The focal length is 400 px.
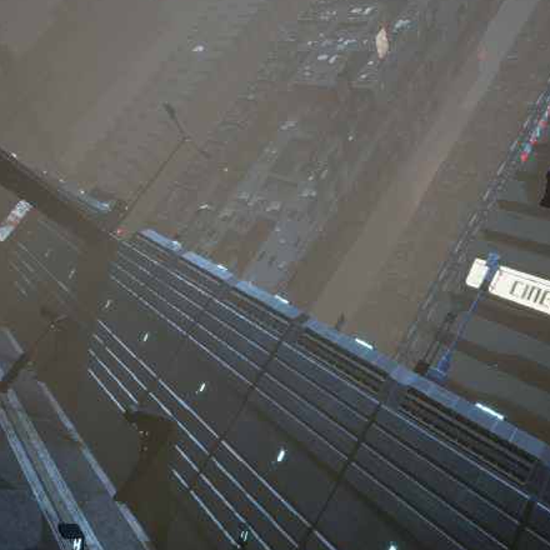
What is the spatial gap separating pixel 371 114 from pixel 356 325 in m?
30.8

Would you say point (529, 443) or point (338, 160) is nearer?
point (529, 443)

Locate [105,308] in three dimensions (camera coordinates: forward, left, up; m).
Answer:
(30.21, 13.24, -2.48)

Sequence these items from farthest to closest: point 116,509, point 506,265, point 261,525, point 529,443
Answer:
point 506,265 > point 116,509 > point 261,525 > point 529,443

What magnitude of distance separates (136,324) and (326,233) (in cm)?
2516

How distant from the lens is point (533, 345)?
2863 centimetres

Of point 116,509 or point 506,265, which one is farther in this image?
point 506,265

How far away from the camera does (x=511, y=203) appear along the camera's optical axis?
110 ft

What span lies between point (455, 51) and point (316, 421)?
55.5 meters

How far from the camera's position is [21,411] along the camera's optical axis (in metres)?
23.3

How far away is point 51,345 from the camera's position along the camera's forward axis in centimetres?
3082

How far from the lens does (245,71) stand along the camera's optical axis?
74.4m

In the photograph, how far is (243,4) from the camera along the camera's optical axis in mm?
74721

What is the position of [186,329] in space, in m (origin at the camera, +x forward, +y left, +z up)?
(25.81, 5.82, -3.42)

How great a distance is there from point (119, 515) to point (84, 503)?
2.11m

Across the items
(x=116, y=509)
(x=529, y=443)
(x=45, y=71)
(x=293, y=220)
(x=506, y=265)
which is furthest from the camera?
(x=45, y=71)

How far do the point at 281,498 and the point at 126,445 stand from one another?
10.2 metres

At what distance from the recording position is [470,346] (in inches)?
1228

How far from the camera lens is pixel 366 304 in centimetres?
6438

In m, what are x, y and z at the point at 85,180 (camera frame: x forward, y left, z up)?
(68.79, 34.75, 17.35)

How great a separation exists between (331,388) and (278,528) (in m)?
6.47

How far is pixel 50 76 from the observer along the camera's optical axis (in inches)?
2484

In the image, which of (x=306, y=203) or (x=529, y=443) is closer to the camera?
(x=529, y=443)
